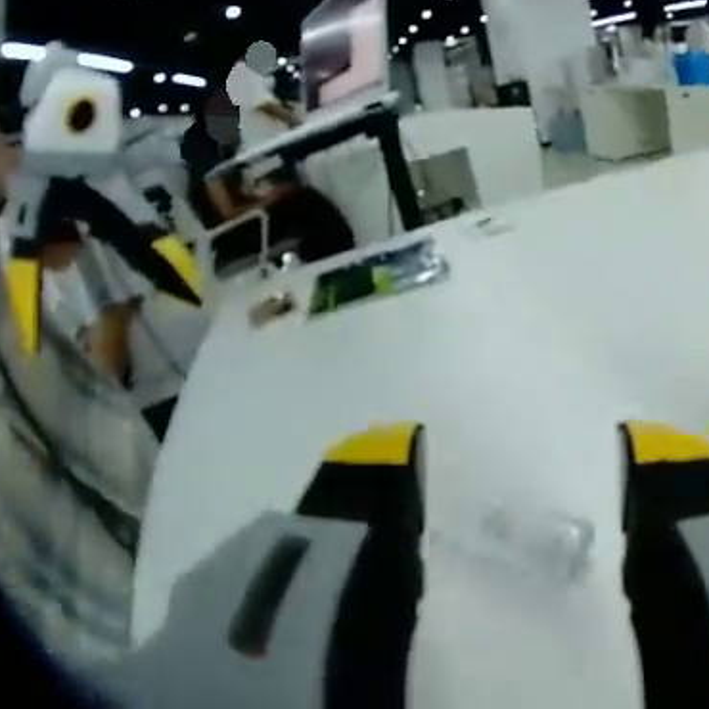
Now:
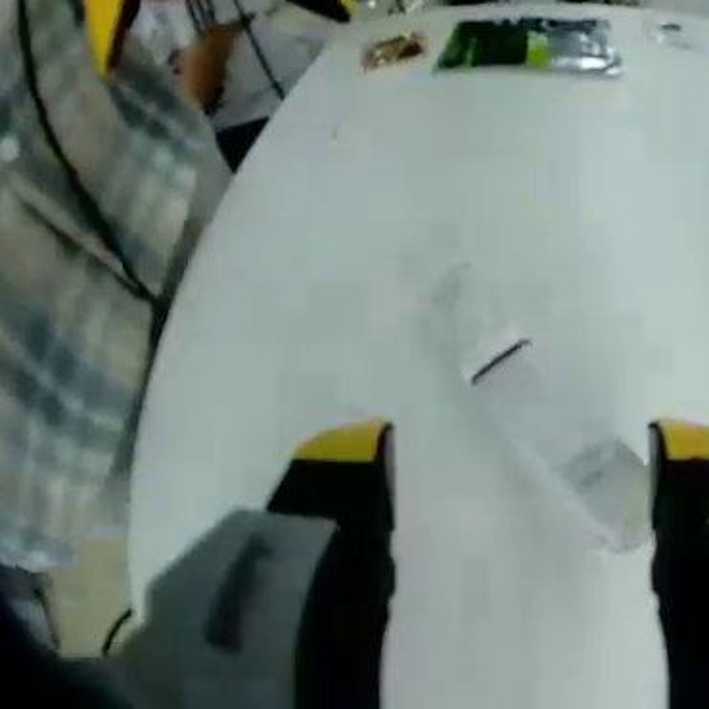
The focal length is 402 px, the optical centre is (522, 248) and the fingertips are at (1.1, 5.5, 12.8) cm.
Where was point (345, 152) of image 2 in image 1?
[252, 400]
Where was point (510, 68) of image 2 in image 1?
[365, 299]
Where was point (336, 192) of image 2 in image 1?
[256, 426]
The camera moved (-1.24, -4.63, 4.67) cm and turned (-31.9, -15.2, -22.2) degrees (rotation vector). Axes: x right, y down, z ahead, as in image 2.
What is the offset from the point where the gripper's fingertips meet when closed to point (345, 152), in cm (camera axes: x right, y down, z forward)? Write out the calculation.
Same point in image 1: (252, 400)
Lens distortion: too large to triangulate
Depth ≈ 24.4 cm
Right of the camera ≈ -11.7 cm
Down from the camera ≈ -6.4 cm
Offset = (right, down, depth) - fingertips = (-11.7, -6.4, 24.4) - (1.1, 5.5, 12.8) = (-12.8, -11.9, 11.6) cm
Would closing now pinch that exact spot? no
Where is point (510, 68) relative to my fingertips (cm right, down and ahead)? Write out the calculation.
Same point in image 1: (365, 299)
Lens distortion: too large to triangulate
Depth ≈ 30.1 cm
Right of the camera ≈ -0.9 cm
Down from the camera ≈ -14.5 cm
Offset = (right, down, depth) - fingertips = (-0.9, -14.5, 30.1) - (1.1, 5.5, 12.8) = (-2.0, -20.0, 17.3) cm
Would closing now pinch that exact spot? no
